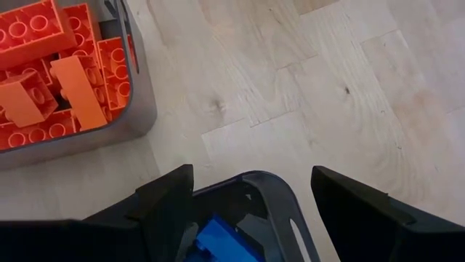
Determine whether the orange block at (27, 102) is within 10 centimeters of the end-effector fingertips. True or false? false
